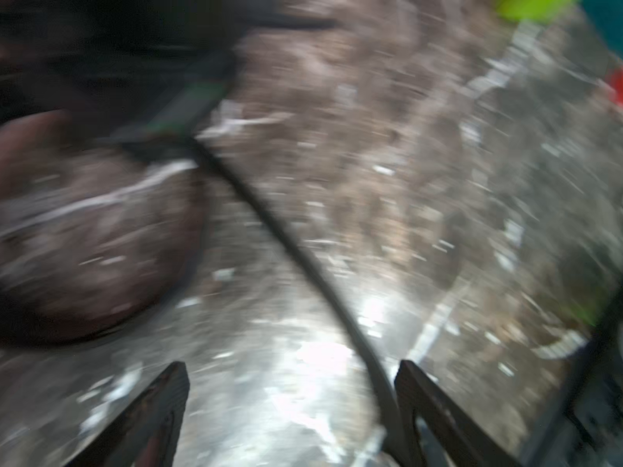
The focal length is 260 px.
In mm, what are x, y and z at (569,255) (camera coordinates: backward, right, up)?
(-271, 243, -20)

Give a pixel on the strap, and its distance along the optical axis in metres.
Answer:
[286, 243], 0.196 metres

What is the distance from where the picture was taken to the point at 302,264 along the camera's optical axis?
0.197 meters

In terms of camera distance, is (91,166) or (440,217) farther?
(440,217)

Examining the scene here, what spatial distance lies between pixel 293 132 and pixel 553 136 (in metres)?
0.270

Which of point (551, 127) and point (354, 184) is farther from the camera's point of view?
point (551, 127)

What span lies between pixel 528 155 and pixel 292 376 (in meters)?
0.291

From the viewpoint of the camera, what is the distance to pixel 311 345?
19.3cm

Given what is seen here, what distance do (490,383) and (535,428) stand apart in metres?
0.054

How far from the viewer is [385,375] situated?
0.207 m

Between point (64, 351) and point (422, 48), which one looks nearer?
point (64, 351)

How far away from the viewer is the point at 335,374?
0.642 ft

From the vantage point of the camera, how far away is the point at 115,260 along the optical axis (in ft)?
0.532

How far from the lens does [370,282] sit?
211mm

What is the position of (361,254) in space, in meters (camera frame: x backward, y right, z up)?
(-0.212, 0.038, -0.015)

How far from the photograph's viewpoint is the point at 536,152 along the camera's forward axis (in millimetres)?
275

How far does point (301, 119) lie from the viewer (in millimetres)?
209

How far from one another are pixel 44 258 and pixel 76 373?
69 mm
